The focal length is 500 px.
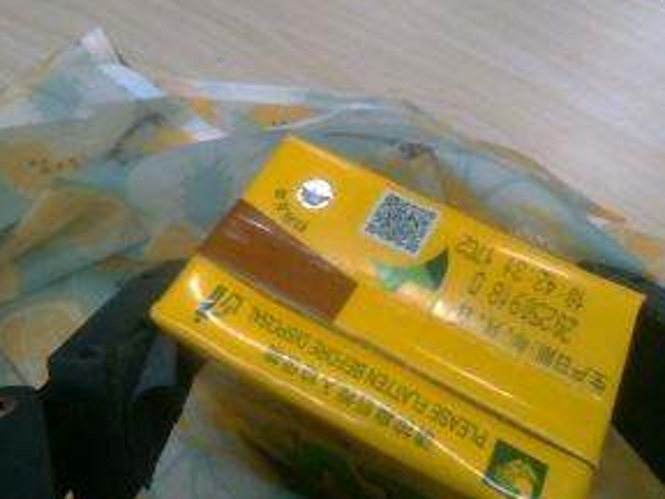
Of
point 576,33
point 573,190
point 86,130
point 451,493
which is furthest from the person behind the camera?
point 576,33

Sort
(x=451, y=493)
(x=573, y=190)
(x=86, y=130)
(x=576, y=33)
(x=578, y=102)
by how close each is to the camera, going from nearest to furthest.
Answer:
(x=451, y=493)
(x=86, y=130)
(x=573, y=190)
(x=578, y=102)
(x=576, y=33)

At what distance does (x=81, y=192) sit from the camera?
0.510 feet

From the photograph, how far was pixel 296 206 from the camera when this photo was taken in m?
0.076

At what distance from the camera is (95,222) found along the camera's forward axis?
16.8 cm

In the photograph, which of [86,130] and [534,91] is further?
[534,91]

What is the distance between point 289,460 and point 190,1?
274 mm

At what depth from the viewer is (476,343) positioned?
66 millimetres

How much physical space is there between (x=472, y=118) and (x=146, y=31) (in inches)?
7.16

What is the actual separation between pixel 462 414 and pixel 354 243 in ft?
0.089

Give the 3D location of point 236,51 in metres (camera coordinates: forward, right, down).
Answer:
(0.268, -0.051, -0.105)

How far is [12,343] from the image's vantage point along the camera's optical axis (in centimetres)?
15.8

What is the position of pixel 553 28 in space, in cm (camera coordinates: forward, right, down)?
(27.6, 12.2, -12.2)

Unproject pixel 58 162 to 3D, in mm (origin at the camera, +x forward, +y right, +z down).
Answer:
(148, -80, -25)

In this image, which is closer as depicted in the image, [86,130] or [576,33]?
[86,130]

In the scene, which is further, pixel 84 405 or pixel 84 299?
pixel 84 299

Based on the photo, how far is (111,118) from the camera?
0.503ft

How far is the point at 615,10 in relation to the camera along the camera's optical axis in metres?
0.284

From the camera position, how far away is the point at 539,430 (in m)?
0.061

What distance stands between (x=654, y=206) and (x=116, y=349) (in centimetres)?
22.7

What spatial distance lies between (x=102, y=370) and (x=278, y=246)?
0.091 feet

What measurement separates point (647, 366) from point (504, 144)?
173mm

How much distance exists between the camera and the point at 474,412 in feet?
0.203
